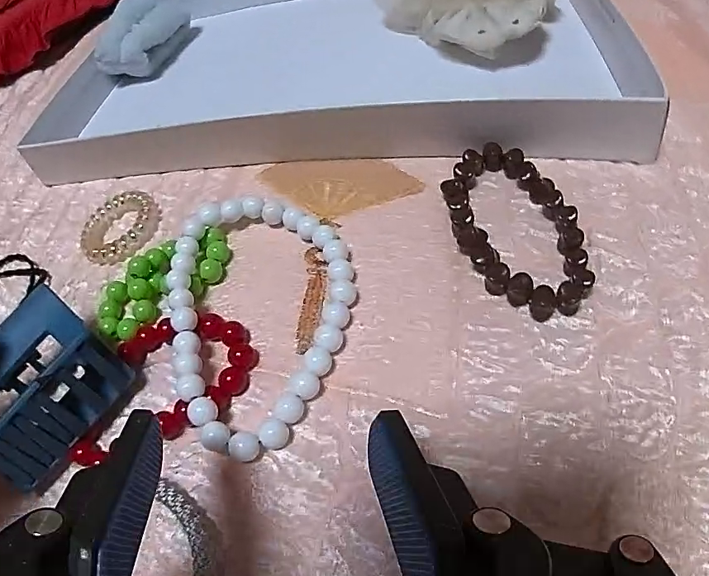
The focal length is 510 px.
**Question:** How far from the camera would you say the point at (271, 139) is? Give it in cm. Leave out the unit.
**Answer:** 21.7

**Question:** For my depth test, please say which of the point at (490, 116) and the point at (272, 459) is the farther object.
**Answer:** point at (490, 116)

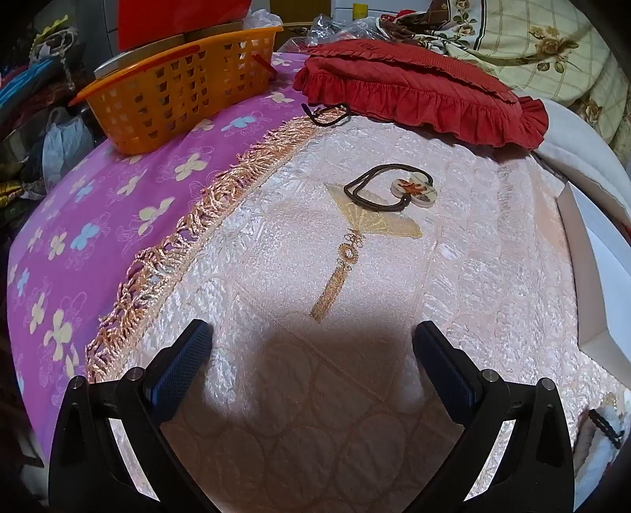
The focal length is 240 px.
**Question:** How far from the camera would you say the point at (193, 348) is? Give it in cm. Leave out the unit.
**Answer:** 8.4

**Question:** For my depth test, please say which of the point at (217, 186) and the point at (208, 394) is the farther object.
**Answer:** point at (217, 186)

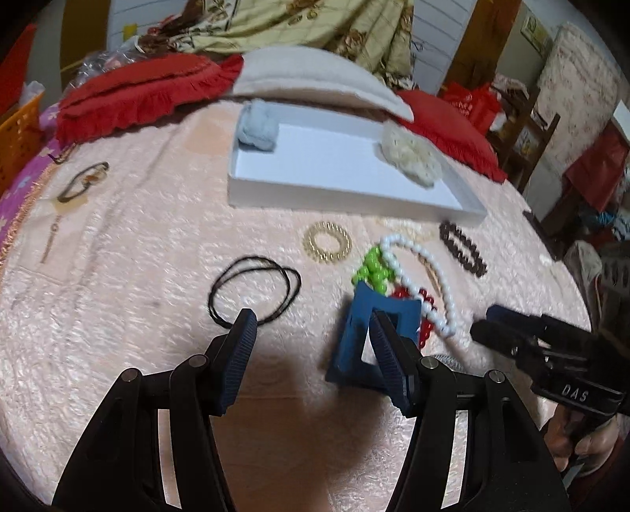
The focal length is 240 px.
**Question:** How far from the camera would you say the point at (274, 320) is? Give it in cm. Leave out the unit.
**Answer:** 15.3

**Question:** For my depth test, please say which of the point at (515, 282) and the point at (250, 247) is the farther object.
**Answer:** point at (515, 282)

